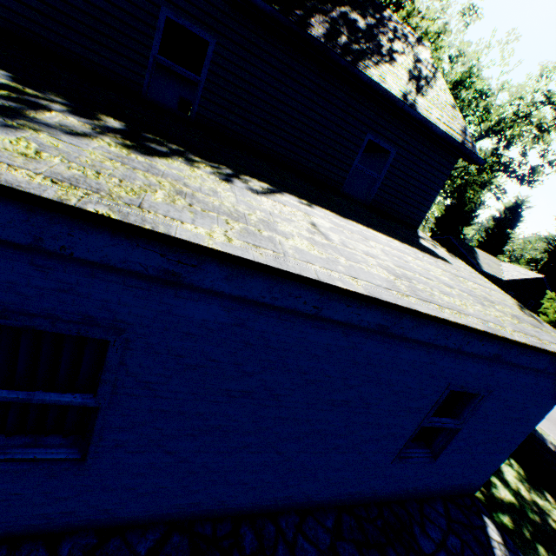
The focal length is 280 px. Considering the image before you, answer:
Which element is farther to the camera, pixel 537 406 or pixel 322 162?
pixel 322 162

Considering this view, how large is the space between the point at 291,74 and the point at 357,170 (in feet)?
23.0

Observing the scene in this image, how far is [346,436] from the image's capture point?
3602 mm

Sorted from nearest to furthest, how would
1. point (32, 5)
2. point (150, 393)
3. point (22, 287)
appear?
point (22, 287), point (150, 393), point (32, 5)

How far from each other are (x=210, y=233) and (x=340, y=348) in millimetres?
1784

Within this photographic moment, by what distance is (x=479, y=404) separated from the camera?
4219 millimetres

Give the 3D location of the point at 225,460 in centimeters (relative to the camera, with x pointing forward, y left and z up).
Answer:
(314, 59, -206)

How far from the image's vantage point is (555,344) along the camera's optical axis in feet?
14.1

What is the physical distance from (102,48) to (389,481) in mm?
9029

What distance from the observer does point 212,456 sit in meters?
3.04

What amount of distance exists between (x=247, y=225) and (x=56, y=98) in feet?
8.74

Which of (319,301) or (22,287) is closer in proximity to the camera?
(22,287)

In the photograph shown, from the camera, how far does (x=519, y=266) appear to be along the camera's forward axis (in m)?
39.5

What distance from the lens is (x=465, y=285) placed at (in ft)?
16.0

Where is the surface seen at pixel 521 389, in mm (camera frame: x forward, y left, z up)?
(4422, -3876, -1776)

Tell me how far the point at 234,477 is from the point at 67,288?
2.84 metres

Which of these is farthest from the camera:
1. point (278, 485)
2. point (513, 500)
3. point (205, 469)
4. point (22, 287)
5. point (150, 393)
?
point (513, 500)

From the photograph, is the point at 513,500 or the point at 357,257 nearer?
the point at 357,257

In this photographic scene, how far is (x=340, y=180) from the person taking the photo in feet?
24.3

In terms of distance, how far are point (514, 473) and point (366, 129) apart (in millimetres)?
9387

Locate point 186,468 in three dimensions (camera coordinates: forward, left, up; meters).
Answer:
(3.01, 0.99, -2.06)

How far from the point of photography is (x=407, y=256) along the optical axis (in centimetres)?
462

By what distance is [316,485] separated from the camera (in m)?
3.89
